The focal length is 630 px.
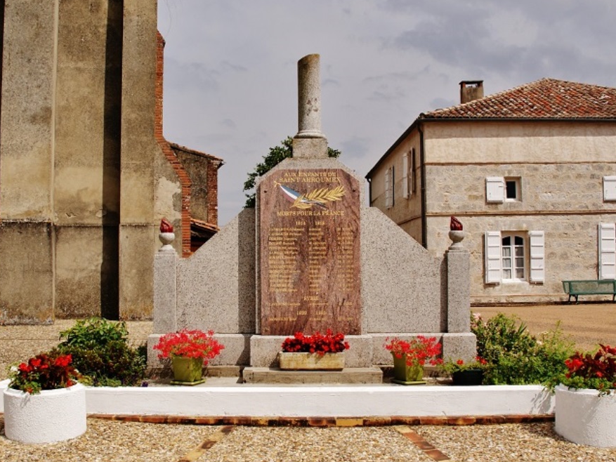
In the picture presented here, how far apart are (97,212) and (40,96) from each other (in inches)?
112

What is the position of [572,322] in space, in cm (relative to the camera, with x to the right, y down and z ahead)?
(664, 230, 1566)

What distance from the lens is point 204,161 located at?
2450 centimetres

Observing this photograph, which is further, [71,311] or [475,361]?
[71,311]

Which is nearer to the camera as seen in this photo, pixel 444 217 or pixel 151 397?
pixel 151 397

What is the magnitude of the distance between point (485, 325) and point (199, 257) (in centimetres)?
452

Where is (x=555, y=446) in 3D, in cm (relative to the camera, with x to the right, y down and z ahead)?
(220, 192, 554)

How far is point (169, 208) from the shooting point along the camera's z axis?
1468 centimetres

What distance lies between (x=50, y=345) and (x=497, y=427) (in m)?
8.27

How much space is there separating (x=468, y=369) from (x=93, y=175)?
410 inches

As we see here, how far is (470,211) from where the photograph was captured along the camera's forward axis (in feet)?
71.8

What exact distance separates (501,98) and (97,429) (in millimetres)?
20811

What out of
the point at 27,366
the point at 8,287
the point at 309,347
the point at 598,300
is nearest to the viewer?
the point at 27,366

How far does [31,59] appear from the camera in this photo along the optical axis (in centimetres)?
1422

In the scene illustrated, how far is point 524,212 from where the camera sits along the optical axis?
21817 millimetres

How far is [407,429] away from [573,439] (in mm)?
1507

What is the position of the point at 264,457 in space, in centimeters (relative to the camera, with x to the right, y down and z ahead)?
(-37, 191, 532)

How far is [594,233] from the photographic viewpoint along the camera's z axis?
2169cm

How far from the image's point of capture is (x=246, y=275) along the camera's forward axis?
839 centimetres

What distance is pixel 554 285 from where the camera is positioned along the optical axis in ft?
70.6

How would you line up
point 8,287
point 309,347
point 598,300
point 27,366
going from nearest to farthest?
point 27,366
point 309,347
point 8,287
point 598,300

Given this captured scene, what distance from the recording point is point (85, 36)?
14.9 meters

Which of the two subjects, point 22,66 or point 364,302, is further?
point 22,66
